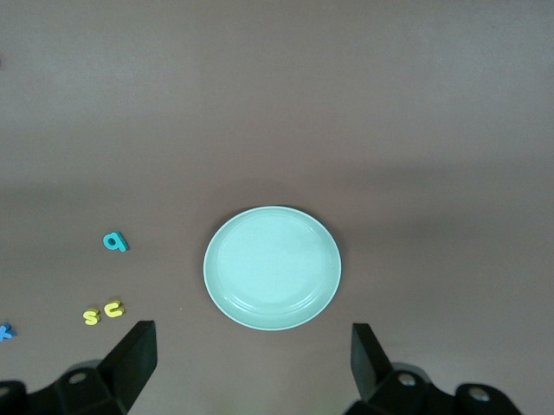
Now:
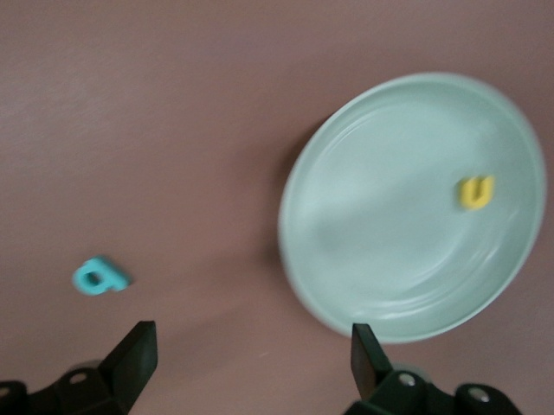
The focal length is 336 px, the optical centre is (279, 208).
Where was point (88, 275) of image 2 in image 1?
[110, 239]
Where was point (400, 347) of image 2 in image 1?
[255, 330]
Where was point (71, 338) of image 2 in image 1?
[90, 265]
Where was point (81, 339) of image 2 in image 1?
[95, 267]
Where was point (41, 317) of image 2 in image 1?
[80, 251]
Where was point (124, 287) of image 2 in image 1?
[125, 250]
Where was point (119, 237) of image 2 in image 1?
[131, 227]
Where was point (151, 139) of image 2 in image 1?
[162, 189]
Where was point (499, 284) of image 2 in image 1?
[310, 315]
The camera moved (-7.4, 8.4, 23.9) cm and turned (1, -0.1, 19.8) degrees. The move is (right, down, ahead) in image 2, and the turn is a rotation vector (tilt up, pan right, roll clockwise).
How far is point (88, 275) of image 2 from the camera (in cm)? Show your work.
In image 1: (110, 239)
Lens distortion: small
With the camera's turn undone = (110, 239) rotated by (-1, 0.1, -19.8) degrees = (132, 300)
Parallax in x = 132 - 88 = 44 px
Pixels from centre = 132 - 279 = -147 px
Depth = (focal length * move right - pixels from centre * move ahead) / parallax = (336 * (-7.4) - (-147) * 23.9) / 44 = (-2486.4 - (-3513.3)) / 44 = 1026.9 / 44 = 23.3 cm
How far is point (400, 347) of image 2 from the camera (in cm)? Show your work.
In image 1: (255, 330)
Lens distortion: small
With the camera's turn undone = (255, 330) rotated by (-1, 0.1, -19.8) degrees = (299, 337)
Parallax in x = 299 - 400 = -101 px
Pixels from centre = 299 - 279 = 20 px
Depth = (focal length * move right - pixels from centre * move ahead) / parallax = (336 * (-7.4) - 20 * 23.9) / (-101) = (-2486.4 - 478) / (-101) = -2964.4 / (-101) = 29.4 cm
